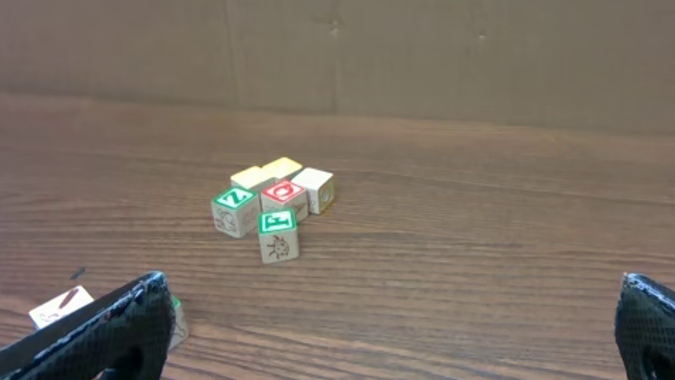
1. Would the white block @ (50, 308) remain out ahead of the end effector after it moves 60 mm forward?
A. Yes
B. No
A.
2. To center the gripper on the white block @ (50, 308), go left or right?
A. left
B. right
A.
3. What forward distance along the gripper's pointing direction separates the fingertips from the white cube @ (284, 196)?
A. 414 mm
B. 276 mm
B.
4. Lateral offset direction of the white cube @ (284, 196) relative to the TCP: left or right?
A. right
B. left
B.
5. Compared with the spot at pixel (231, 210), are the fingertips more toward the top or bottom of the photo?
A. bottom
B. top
A.
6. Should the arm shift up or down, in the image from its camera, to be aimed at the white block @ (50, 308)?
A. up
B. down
B.
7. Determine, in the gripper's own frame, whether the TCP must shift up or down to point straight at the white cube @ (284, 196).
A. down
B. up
A.
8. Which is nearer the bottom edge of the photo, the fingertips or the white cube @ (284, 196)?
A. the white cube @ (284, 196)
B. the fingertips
B.
